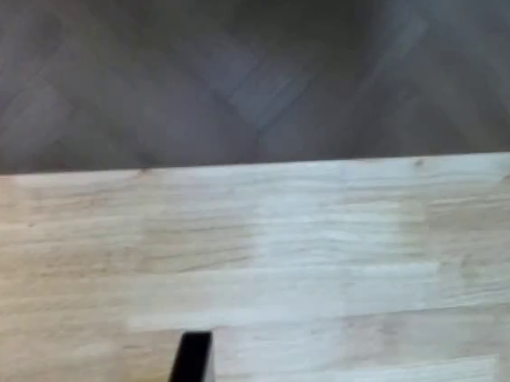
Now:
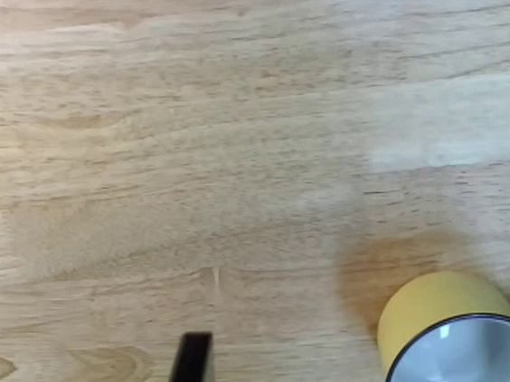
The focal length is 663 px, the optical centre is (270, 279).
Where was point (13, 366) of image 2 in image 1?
out of view
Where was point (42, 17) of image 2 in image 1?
out of view
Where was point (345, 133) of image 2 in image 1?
[108, 306]
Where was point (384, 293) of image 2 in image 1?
out of view
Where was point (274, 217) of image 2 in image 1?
[56, 363]
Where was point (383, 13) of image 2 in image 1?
[133, 229]
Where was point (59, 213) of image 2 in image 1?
out of view
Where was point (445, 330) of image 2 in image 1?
out of view
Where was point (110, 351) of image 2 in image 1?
out of view
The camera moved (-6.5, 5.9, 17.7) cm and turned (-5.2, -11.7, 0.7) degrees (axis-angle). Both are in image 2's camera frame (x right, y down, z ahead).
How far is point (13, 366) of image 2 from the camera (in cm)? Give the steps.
Same point in image 1: out of view, so can't triangulate
Depth ≈ 45.8 cm
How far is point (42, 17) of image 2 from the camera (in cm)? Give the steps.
Same point in image 1: out of view, so can't triangulate
Depth ≈ 37.9 cm
